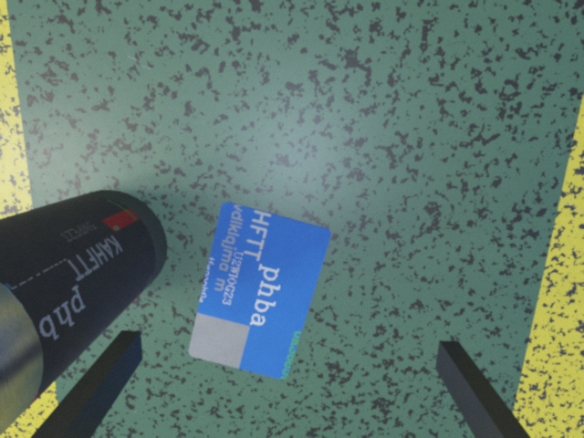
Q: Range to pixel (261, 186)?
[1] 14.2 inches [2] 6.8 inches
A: 2
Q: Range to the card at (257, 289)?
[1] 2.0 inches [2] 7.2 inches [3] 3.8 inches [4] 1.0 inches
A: 2
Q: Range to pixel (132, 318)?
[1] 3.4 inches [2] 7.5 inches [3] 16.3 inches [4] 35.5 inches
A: 2
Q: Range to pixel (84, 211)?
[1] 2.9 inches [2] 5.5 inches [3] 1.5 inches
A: 2
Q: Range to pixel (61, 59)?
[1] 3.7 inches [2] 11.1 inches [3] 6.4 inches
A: 3
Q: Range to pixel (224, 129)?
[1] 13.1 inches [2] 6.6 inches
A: 2
